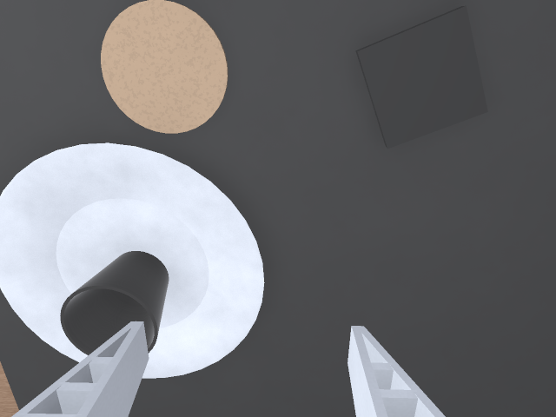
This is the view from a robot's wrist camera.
Of the two, the plate at (x=115, y=218) and the point at (x=516, y=95), which is closest to the camera?
=> the point at (x=516, y=95)
Compare the cup at (x=115, y=308) with the coaster at (x=164, y=66): which one is closer to the camera?
=> the coaster
Tell me the distance from the viewpoint to the point at (x=407, y=354). Measure in centimeters.
=> approx. 44.5 centimetres
The point at (x=271, y=354) is how far from the camera (centimeters)?
=> approx. 45.2 centimetres
